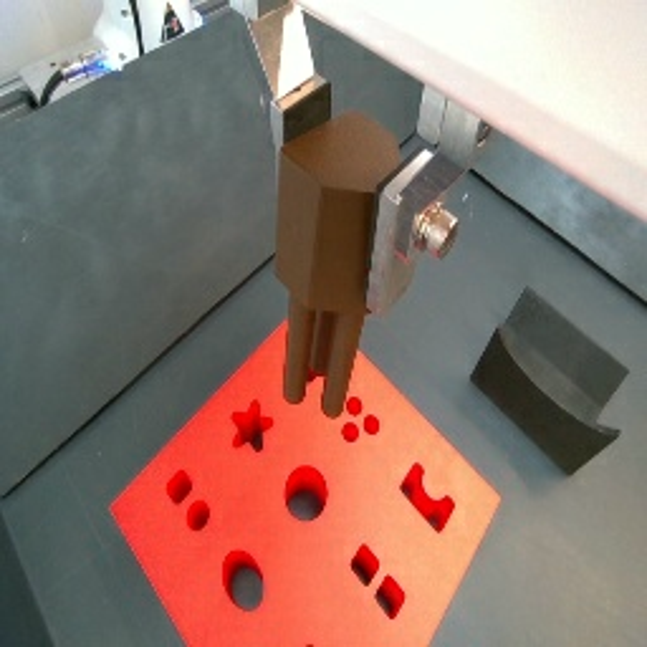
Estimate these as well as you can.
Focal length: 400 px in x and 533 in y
Prompt: Point to the red block, then give the depth in m.
Response: x=309, y=506, 0.358 m

Prompt: Would you say the point at x=314, y=279 sits under 0.059 m away from the camera?
Response: no

Prompt: Estimate depth: the point at x=317, y=97. Give it in m.
Response: 0.138 m

